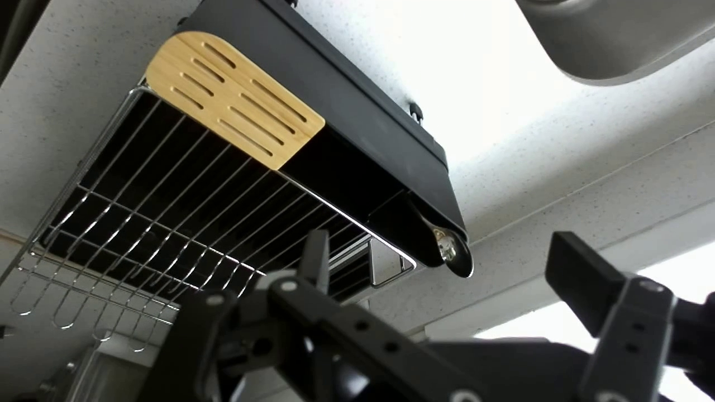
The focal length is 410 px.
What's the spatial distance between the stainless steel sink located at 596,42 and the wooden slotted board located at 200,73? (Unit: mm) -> about 509 mm
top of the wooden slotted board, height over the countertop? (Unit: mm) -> about 196 mm
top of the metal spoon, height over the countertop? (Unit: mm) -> about 220 mm
